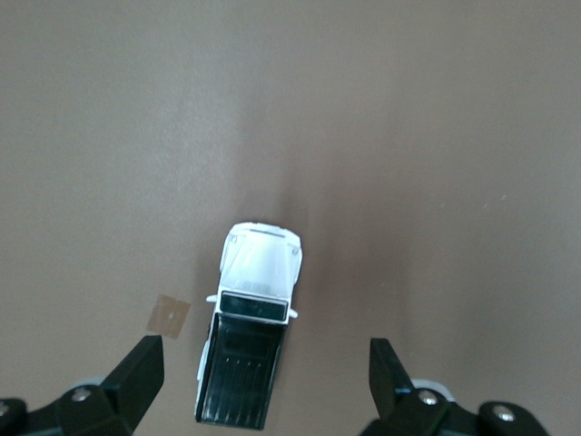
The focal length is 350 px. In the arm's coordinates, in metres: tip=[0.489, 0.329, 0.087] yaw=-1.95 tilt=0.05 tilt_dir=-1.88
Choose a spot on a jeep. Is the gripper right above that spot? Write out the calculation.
Jeep: at (251, 320)
Going straight down, the gripper lands at: (270, 303)
Offset right in the image ≈ -0.011 m
Offset up in the image ≈ -0.010 m
Image right, in the arm's axes = (cos(yaw), sin(yaw)) = (cos(-1.95), sin(-1.95)) = (-0.370, -0.929)
Image up, in the arm's axes = (-sin(yaw), cos(yaw)) = (0.929, -0.370)
Move = offset right × image right + offset up × image up = -0.011 × (-0.370, -0.929) + (-0.010) × (0.929, -0.370) = (-0.005, 0.014) m
New position = tip + move = (0.489, 0.329) + (-0.005, 0.014) = (0.484, 0.343) m
Distance to move = √((-0.005)² + 0.014²) = 0.015 m
Lined up (within 0.02 m)? 0.015 < 0.02, so yes
